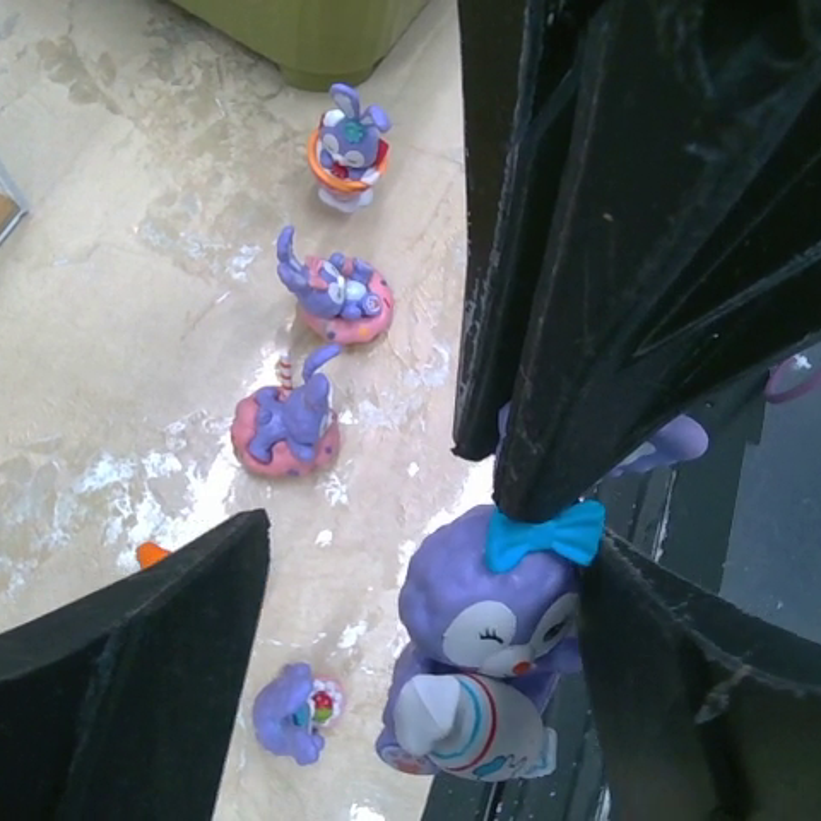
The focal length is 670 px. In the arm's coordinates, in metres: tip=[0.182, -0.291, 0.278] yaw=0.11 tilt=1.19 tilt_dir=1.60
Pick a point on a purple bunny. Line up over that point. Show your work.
Purple bunny: at (329, 286)
Spot straight below the gripper: (415, 526)
Offset right in the image: about -0.018 m
Offset up in the image: about 0.182 m
Image right, in the arm's axes = (cos(yaw), sin(yaw)) = (cos(0.11), sin(0.11)) = (0.994, 0.110)
Image up, in the arm's axes = (-sin(yaw), cos(yaw)) = (-0.110, 0.994)
Move = offset right * image right + offset up * image up = -0.018 * (0.994, 0.110) + 0.182 * (-0.110, 0.994) = (-0.038, 0.179) m
New position = tip + move = (0.182, -0.291) + (-0.038, 0.179) = (0.144, -0.112) m
Length of the move = sqrt((-0.038)^2 + 0.179^2) = 0.183 m
Lined up before moving (within 0.02 m)? 0.183 >= 0.02, so no
